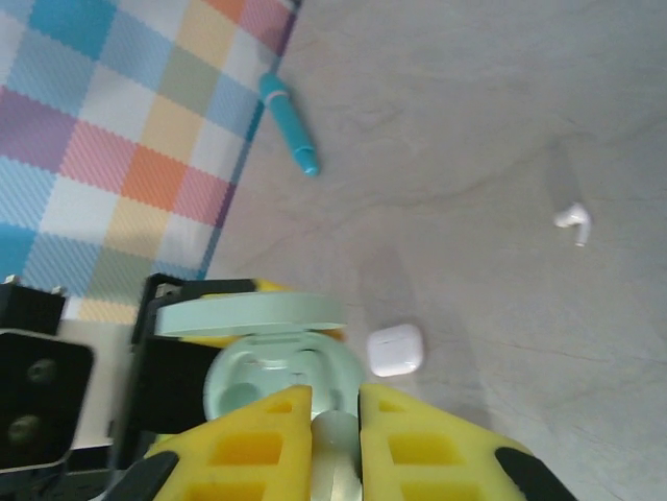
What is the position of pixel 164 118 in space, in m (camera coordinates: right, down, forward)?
(-0.272, -0.221, 0.674)

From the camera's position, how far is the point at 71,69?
1.898ft

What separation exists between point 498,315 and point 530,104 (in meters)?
0.19

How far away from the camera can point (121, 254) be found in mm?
672

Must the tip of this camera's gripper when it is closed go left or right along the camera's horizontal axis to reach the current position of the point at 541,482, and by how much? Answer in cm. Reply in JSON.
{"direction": "right", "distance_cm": 2.7}

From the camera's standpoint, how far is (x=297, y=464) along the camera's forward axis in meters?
0.06

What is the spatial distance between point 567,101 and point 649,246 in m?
0.14

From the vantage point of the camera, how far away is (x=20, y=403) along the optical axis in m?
0.13

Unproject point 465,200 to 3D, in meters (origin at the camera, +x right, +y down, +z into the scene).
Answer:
(0.131, -0.049, 0.393)

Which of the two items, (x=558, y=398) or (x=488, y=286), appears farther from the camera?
(x=488, y=286)

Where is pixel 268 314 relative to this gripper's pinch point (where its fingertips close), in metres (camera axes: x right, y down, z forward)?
(-0.018, -0.018, 0.018)

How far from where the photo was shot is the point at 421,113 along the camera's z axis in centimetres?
46.1

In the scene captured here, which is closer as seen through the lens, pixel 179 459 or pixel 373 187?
pixel 179 459

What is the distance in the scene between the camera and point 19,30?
53.6 centimetres

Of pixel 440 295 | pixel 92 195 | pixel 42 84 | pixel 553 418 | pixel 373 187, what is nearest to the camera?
pixel 553 418

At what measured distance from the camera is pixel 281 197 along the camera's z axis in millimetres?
615

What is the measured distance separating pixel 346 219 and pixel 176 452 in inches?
17.64

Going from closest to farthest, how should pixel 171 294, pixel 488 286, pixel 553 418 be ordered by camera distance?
pixel 171 294, pixel 553 418, pixel 488 286

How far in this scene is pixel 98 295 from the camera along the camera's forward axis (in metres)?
0.66

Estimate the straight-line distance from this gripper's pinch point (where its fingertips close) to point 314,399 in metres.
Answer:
0.03

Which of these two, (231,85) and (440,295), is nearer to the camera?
(440,295)

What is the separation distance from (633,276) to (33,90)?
2.348 feet

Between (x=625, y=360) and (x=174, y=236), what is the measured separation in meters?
0.66

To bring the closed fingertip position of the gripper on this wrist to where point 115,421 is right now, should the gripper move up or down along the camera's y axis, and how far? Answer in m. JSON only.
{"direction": "down", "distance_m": 0.037}

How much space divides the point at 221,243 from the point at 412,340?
43.3cm

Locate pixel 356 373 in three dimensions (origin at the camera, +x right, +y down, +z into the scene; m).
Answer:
(0.009, 0.038, 0.130)

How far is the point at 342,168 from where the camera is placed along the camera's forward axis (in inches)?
20.98
